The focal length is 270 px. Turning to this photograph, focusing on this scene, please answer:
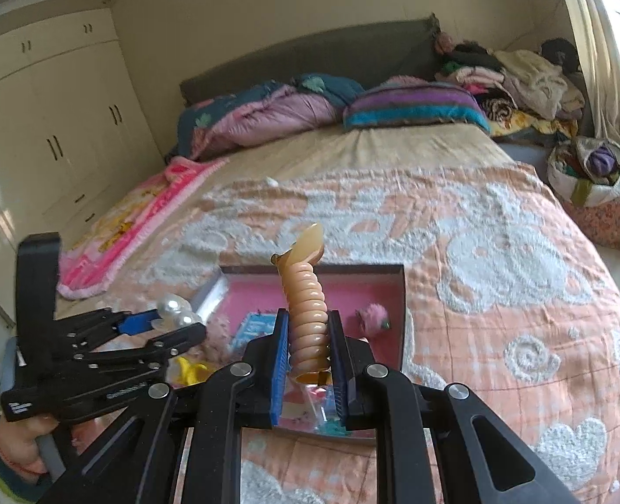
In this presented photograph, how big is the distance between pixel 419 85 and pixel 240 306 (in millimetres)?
1141

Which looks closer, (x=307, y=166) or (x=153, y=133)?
(x=307, y=166)

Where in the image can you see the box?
(400, 315)

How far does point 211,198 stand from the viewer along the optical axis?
79.6 centimetres

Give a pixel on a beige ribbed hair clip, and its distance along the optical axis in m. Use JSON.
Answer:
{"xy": [308, 310], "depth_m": 0.120}

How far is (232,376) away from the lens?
72 mm

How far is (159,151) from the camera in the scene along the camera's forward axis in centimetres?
253.9

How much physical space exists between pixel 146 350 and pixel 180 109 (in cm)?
276.9

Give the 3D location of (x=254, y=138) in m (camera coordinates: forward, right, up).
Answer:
(1.229, -0.275, 0.564)

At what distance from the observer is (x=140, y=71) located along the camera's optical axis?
189.5cm

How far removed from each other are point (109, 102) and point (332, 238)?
2.814 meters

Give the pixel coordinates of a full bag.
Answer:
[595, 183]

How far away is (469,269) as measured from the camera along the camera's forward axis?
0.340 m

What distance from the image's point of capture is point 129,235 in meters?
0.741

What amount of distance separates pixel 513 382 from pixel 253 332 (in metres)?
0.333

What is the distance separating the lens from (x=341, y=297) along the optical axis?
36.5cm

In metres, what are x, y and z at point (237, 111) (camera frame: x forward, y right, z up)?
(1.152, -0.351, 0.684)

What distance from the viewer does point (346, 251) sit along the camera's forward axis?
17.73 inches

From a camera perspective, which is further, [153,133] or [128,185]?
[153,133]
